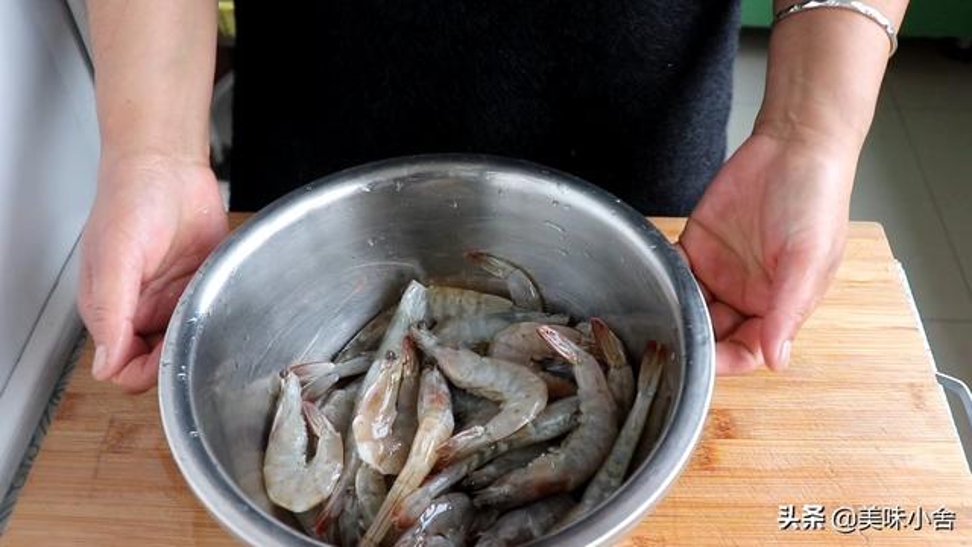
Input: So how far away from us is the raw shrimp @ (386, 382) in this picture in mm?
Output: 681 millimetres
